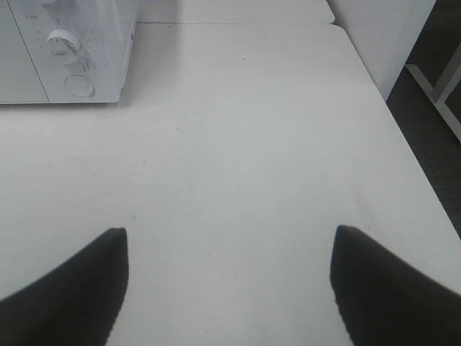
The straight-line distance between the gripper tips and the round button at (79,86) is 0.426 m.
